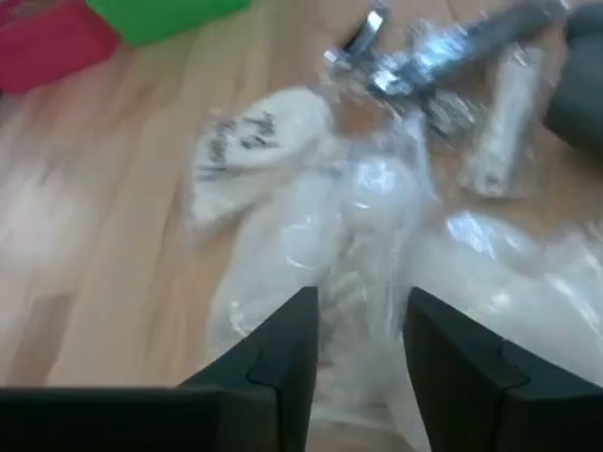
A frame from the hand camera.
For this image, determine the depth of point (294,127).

Around 19.9 cm.

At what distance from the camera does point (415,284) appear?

Around 11.6 cm.

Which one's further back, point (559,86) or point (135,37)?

Point (135,37).

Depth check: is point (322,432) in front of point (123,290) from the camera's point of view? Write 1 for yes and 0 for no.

1

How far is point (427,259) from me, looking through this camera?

Around 11.8 cm.

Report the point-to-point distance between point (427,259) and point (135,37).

Around 37.1 cm.

